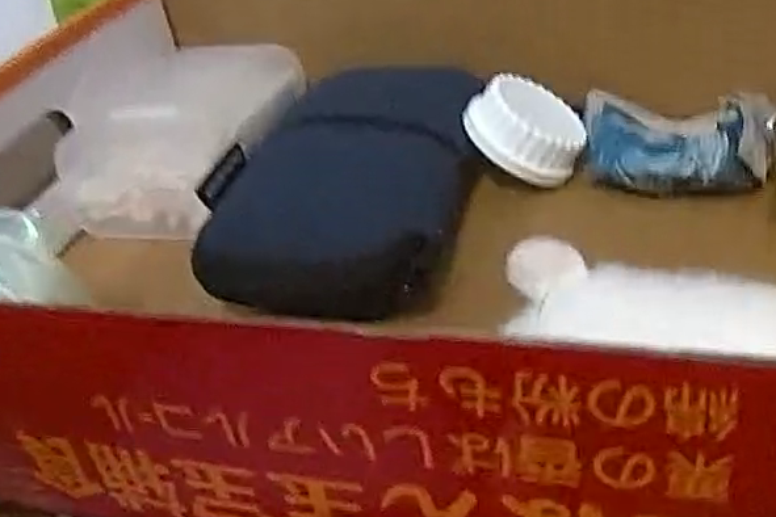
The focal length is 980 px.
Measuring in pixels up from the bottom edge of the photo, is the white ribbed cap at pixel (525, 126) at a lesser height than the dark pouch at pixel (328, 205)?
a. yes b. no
b. no

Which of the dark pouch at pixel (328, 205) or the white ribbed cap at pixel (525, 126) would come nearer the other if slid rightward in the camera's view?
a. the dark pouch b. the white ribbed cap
a. the dark pouch

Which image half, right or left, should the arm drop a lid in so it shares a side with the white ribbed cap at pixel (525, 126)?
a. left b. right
b. right

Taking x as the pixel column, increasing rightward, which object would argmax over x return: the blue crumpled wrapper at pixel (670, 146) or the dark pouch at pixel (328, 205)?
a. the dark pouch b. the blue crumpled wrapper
b. the blue crumpled wrapper

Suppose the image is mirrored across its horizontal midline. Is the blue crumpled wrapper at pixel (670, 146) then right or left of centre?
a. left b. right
b. right

